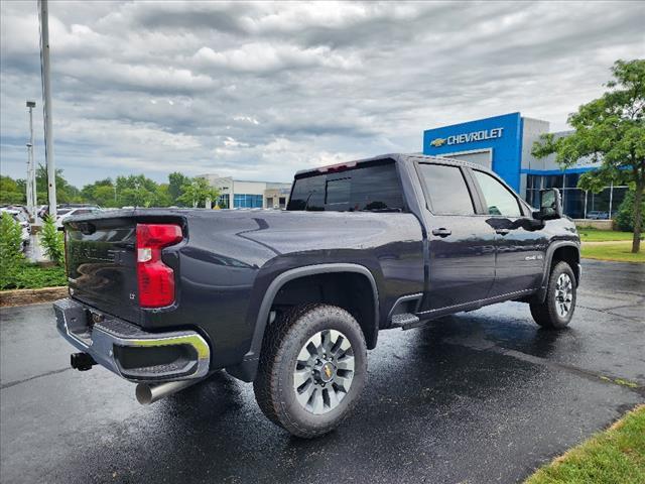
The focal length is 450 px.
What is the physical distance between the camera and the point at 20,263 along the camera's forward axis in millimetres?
8398

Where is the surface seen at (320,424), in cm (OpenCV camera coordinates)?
(-1, 119, 295)

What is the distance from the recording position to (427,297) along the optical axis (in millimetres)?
3795

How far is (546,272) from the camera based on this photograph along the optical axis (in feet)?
17.4

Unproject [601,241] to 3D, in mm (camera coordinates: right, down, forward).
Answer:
(13361, -24, 21547)

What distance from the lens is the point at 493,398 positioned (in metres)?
3.62

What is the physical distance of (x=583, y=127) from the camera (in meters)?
15.6

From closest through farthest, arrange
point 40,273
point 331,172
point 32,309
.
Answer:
point 331,172
point 32,309
point 40,273

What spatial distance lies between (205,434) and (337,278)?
4.68ft

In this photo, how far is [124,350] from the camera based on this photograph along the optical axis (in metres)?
2.36

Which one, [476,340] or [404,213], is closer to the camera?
[404,213]

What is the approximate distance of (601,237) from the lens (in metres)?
24.6

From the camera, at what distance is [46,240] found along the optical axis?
9445mm

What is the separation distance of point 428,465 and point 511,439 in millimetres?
667

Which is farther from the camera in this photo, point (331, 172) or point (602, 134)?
point (602, 134)

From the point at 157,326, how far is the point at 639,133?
51.7ft

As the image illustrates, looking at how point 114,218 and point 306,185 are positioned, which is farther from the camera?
point 306,185

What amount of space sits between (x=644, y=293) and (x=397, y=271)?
24.4 feet

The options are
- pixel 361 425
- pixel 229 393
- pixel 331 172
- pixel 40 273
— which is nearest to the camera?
pixel 361 425

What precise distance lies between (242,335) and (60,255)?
837cm

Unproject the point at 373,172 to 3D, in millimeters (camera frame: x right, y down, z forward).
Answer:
(468, -635, 4133)

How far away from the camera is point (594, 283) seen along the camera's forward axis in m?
9.64

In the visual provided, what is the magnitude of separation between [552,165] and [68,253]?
136 feet
